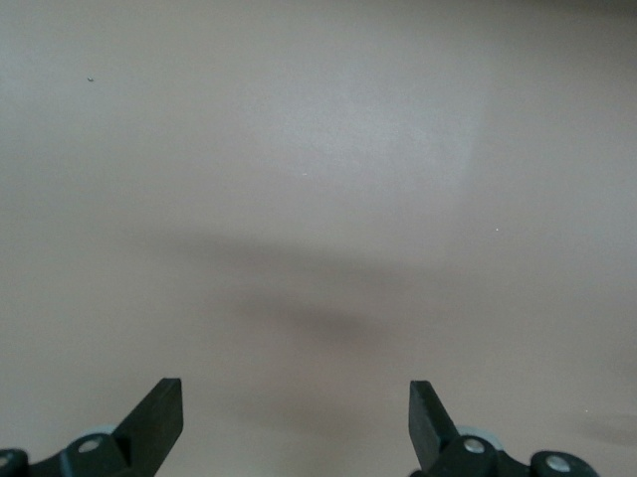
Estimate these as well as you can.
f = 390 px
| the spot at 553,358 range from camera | 55.1 centimetres |
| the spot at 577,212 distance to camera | 51.9 centimetres |
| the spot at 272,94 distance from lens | 50.8 centimetres |
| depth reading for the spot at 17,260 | 55.1 centimetres |
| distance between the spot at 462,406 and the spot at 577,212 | 32.0 centimetres |
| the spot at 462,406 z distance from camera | 56.6 centimetres |
